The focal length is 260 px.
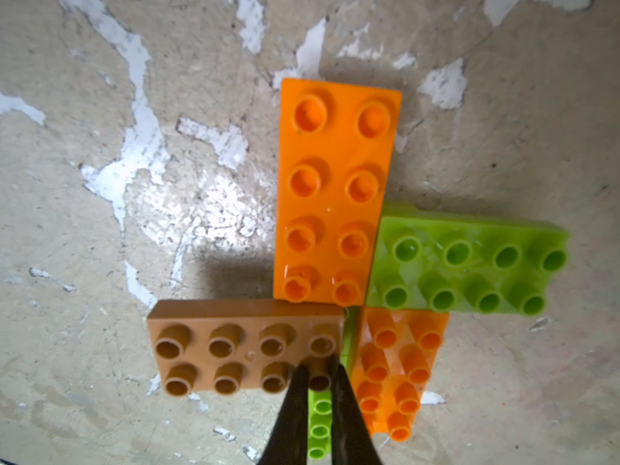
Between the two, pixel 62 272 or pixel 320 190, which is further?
pixel 62 272

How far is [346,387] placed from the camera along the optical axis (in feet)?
0.266

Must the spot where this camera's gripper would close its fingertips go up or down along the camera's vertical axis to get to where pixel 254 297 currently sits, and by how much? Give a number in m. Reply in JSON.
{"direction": "up", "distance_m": 0.025}

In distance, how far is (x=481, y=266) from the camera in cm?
8.5

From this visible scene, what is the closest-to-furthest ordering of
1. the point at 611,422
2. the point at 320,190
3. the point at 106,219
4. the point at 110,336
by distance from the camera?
1. the point at 320,190
2. the point at 106,219
3. the point at 110,336
4. the point at 611,422

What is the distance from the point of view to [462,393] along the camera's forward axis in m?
0.136

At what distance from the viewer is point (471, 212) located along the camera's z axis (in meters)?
0.099

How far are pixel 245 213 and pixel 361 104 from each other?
0.055m

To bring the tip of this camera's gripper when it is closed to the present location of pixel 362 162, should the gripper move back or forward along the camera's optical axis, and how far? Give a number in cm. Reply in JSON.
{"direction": "back", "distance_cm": 2.2}

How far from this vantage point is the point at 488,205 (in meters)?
0.098

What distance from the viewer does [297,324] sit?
8.7 cm

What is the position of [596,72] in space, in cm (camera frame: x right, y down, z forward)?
(9.3, -4.8, 8.2)

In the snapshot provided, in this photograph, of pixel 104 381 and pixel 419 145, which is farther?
pixel 104 381

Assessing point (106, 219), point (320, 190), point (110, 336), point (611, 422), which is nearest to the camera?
point (320, 190)

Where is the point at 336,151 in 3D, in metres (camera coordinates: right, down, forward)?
(0.008, -0.021, 0.072)

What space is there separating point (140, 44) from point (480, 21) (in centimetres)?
10.2

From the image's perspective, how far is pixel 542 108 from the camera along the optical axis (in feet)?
0.281

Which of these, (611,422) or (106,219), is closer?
(106,219)

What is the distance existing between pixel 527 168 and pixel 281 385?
0.115m

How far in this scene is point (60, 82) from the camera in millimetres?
84

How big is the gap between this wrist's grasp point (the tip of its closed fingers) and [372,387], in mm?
25

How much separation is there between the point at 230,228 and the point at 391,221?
60mm

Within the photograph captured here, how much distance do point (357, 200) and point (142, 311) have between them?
104 millimetres

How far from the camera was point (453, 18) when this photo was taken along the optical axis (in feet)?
0.252

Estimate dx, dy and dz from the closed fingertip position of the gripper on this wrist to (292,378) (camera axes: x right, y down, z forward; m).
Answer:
(-0.009, -0.006, -0.009)

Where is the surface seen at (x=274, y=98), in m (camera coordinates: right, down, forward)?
(-0.011, -0.040, 0.085)

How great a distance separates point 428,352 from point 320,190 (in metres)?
0.073
